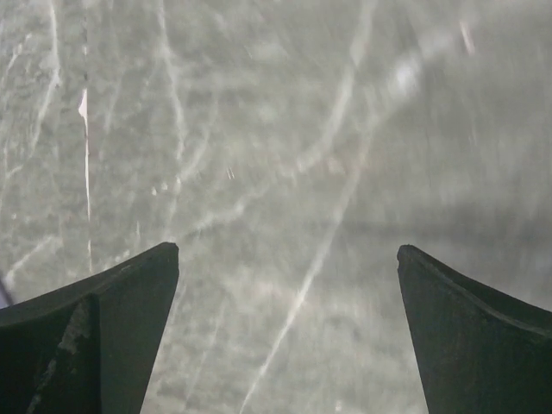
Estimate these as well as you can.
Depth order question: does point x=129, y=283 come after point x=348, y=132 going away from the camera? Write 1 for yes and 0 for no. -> 0
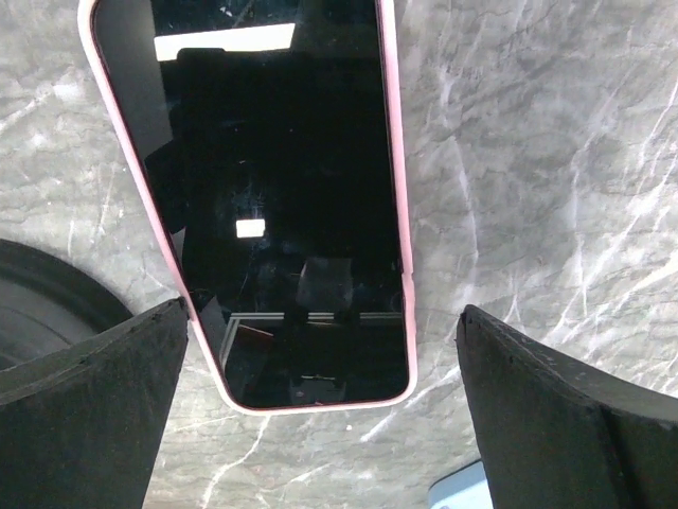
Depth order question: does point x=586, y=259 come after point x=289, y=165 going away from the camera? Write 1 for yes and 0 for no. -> 1
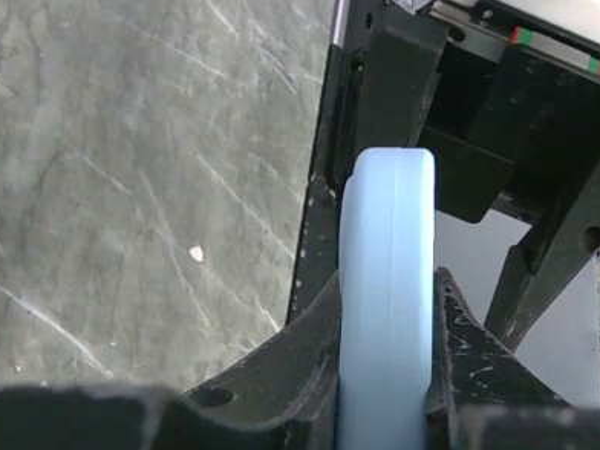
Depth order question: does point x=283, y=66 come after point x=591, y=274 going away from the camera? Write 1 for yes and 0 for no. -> 0
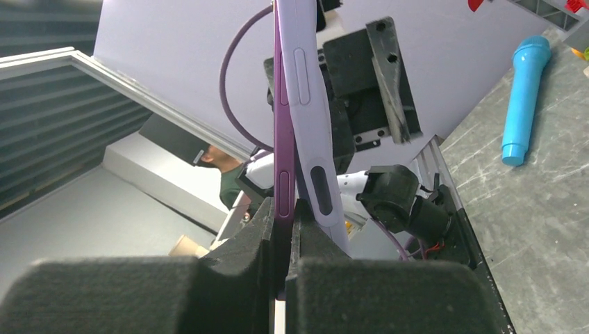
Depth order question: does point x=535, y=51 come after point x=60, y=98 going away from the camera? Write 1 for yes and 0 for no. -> 0
